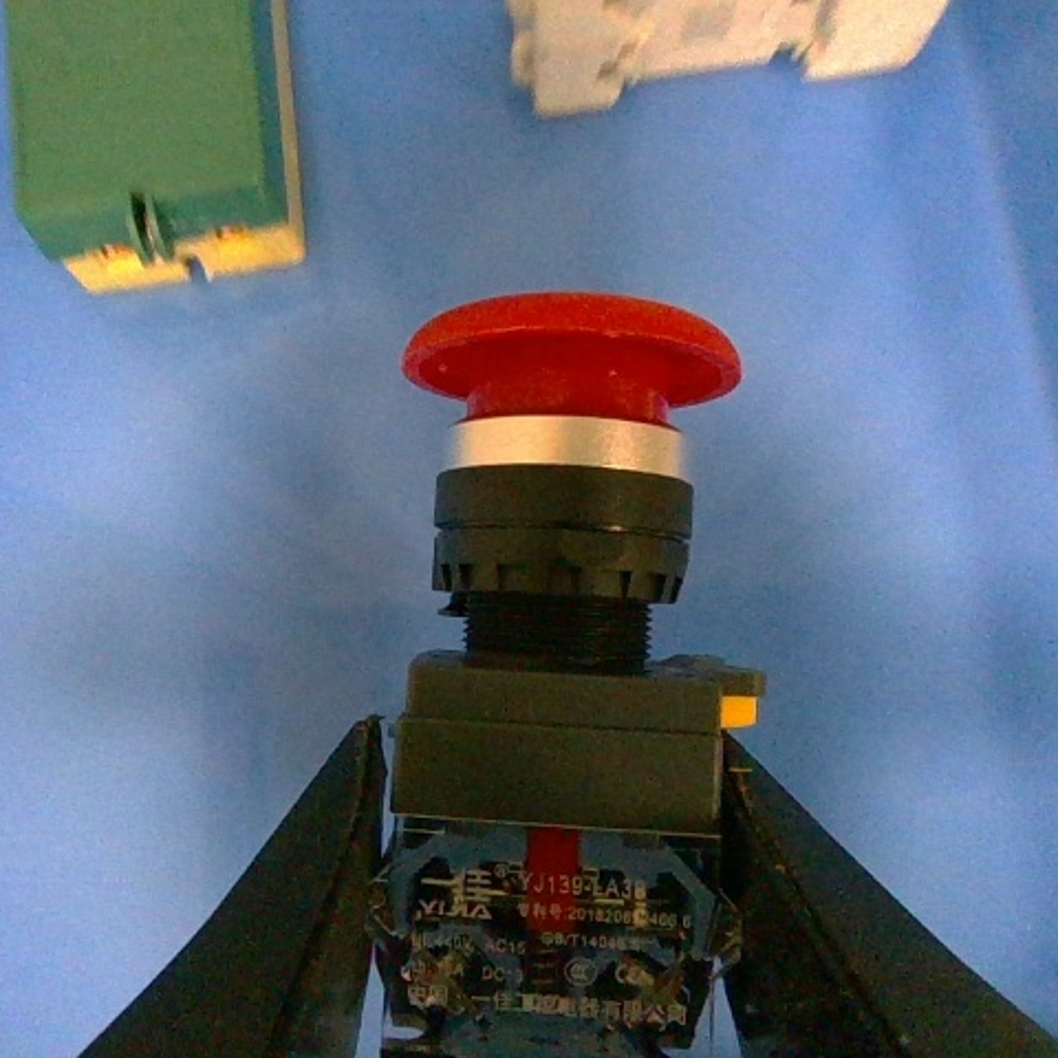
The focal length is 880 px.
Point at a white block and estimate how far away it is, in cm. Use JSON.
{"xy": [715, 34], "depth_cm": 15.4}
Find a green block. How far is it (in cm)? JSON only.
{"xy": [153, 131], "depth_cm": 14.0}
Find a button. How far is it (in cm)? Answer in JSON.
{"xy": [565, 554], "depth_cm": 8.3}
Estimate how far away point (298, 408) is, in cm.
16.1
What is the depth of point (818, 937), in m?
0.069
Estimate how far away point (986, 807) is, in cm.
14.0
